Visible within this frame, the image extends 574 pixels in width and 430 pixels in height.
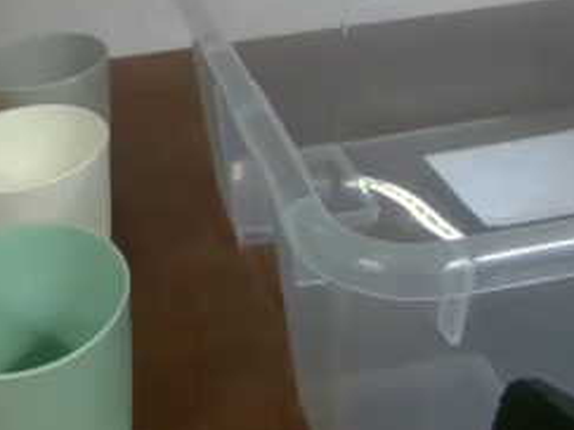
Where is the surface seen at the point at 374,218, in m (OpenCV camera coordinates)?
(0.042, 0.001, 0.407)

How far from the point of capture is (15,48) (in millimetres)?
409

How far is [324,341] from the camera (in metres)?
0.198

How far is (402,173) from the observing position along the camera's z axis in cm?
44.0

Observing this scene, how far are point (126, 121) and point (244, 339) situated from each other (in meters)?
0.217

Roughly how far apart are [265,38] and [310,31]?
0.025 metres

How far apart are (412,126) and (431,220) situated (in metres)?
0.090

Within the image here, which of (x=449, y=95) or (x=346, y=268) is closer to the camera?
(x=346, y=268)

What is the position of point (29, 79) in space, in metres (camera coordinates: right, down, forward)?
(-0.143, -0.075, 0.407)

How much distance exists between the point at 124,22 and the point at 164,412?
366mm

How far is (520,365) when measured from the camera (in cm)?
21.5

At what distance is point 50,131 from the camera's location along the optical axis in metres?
0.351

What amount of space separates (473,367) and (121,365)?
4.19 inches

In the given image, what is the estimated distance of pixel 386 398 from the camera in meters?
0.212

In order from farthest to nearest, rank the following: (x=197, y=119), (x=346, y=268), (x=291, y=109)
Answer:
(x=197, y=119)
(x=291, y=109)
(x=346, y=268)

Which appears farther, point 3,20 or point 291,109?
point 3,20

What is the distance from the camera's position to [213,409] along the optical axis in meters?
0.306

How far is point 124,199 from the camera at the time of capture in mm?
426

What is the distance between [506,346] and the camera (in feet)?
0.682

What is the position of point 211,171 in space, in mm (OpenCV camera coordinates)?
(-45, -26, 448)

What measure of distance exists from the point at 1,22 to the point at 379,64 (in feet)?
0.977

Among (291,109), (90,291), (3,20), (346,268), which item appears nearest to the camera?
(346,268)
